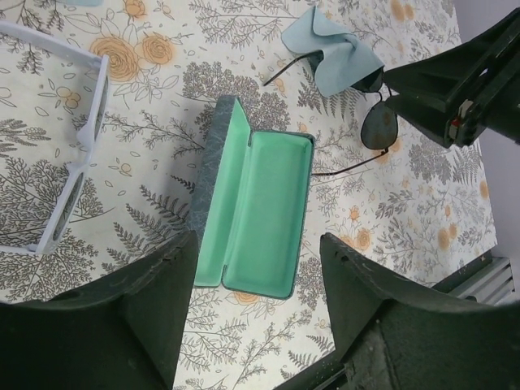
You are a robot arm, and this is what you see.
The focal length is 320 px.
Which way is the floral table cover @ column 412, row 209 from the gripper, left or right? -> right
you're the gripper. is the light blue cloth @ column 349, row 61 less than 20 cm from your fingertips? (yes/no) -> No.
What depth does the camera see the floral table cover at, in cm? Leave out the unit. -> 50.6
